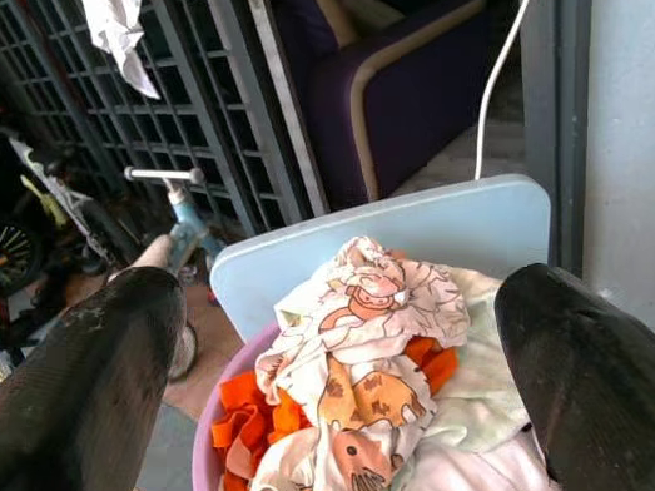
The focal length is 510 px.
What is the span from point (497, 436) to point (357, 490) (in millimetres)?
125

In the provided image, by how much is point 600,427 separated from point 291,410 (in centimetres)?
36.0

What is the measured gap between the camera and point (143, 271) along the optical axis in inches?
3.72

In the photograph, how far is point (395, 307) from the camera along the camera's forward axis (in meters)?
0.429

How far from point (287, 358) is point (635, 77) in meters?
0.730

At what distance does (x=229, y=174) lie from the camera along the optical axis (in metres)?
1.539

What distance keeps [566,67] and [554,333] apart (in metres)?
0.860

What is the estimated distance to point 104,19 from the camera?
1257 millimetres

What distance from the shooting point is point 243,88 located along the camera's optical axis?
4.625 feet

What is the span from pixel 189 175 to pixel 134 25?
0.404 metres

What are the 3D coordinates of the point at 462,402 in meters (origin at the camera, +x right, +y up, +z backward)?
(0.115, -0.133, -0.429)

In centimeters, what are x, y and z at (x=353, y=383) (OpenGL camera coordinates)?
(2.1, -11.0, -40.1)

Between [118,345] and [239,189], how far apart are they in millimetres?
1525

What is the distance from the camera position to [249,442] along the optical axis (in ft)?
1.480

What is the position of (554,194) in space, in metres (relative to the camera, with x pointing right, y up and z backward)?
(0.410, 0.091, -0.934)

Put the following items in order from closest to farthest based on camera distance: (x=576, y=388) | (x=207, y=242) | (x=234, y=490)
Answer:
1. (x=576, y=388)
2. (x=234, y=490)
3. (x=207, y=242)

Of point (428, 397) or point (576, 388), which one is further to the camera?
point (428, 397)

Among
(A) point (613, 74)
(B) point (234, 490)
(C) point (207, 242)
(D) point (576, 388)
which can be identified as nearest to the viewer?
(D) point (576, 388)

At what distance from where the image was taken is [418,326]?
16.99 inches

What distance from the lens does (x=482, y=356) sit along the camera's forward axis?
0.481 m

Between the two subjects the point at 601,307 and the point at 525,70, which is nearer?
the point at 601,307

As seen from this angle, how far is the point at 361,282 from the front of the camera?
1.427ft

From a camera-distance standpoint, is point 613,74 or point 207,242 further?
point 207,242
